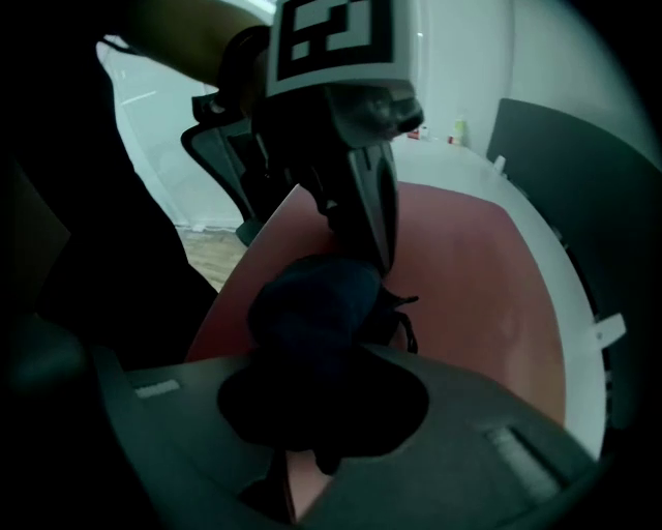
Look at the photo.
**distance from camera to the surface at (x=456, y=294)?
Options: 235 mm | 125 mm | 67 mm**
125 mm

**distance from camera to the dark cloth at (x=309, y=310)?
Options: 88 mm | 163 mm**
88 mm

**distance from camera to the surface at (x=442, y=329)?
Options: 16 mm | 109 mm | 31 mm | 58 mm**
109 mm

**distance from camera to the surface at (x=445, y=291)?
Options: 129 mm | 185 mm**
129 mm

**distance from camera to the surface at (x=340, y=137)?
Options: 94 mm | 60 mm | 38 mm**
60 mm

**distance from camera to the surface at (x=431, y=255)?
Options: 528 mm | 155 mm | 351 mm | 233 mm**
155 mm

